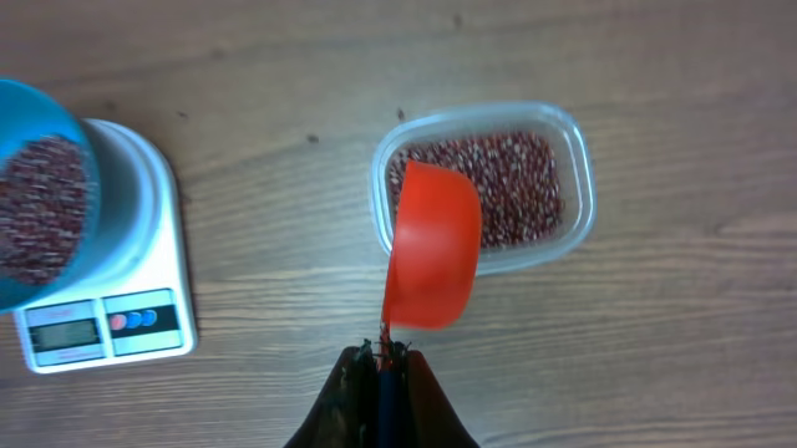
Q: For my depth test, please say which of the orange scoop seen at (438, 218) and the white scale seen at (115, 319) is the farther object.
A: That's the white scale.
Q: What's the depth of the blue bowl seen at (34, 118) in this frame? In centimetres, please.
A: Close to 32.9 cm.
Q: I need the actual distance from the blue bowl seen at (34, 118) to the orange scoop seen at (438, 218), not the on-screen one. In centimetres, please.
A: About 37.8 cm.
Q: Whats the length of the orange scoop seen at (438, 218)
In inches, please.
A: Maybe 2.1 in.
